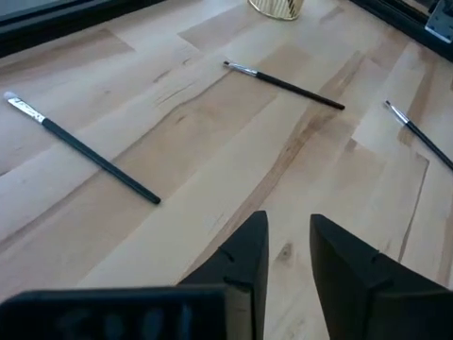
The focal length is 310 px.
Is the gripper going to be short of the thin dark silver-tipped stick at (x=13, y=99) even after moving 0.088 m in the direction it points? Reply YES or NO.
YES
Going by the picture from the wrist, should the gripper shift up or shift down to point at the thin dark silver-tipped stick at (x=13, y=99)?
In the picture, up.
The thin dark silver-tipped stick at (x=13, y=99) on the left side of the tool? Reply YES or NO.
YES
